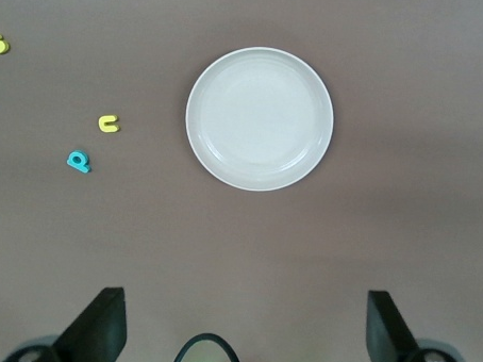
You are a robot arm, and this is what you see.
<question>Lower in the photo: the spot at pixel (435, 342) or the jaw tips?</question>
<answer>the spot at pixel (435, 342)</answer>
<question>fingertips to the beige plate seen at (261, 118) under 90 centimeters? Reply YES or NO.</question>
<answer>YES</answer>
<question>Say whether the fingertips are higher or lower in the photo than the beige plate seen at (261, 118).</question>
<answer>lower</answer>
